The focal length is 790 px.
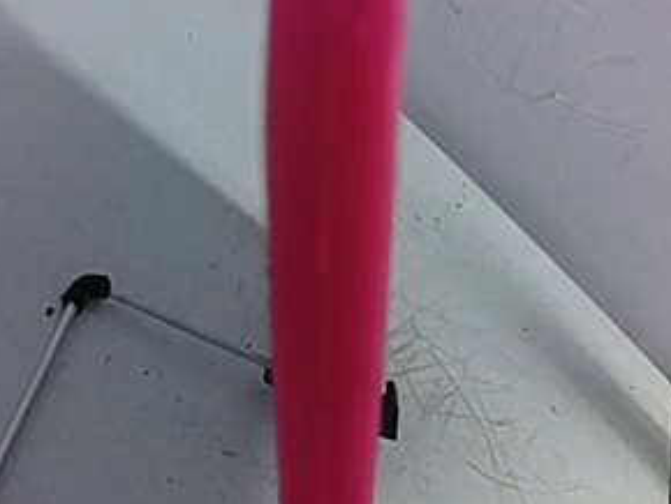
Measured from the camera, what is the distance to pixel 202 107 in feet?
1.73

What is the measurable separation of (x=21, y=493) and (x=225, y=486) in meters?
0.09

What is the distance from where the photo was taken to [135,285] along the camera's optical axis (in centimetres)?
37.2

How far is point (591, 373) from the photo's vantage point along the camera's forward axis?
0.63m

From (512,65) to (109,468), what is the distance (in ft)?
1.90

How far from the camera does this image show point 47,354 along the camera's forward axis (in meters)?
0.31

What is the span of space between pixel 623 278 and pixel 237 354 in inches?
19.67

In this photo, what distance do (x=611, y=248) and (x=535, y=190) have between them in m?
0.10

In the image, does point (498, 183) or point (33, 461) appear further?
point (498, 183)

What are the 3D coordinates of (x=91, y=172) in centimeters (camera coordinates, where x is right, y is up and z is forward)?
(-13.1, 4.2, 40.8)

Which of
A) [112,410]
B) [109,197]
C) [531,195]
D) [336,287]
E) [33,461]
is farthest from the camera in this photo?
[531,195]

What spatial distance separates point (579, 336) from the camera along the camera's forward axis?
0.66 meters

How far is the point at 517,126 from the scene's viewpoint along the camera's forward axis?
29.51 inches

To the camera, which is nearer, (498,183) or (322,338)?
(322,338)

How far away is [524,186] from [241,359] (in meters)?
0.46

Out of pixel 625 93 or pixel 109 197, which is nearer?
pixel 109 197

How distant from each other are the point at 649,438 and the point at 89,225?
47.8 cm

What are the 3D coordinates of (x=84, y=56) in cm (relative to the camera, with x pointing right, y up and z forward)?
(-16.2, 12.5, 47.8)

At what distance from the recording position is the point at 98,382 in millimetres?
317

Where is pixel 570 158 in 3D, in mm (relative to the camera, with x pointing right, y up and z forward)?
(228, 90, 739)

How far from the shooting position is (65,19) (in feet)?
1.63

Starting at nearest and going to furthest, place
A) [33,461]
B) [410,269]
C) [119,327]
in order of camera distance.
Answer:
[33,461] < [119,327] < [410,269]

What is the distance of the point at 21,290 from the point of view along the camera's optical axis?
0.32 m
